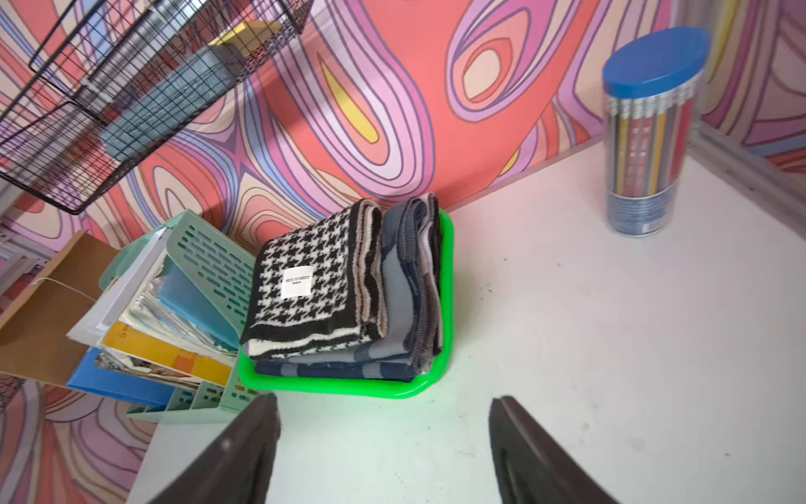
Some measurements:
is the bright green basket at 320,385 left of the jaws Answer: yes
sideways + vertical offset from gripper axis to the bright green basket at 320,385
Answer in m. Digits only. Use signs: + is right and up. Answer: (-0.094, -0.223)
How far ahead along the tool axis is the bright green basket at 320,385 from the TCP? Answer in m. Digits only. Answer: 0.195
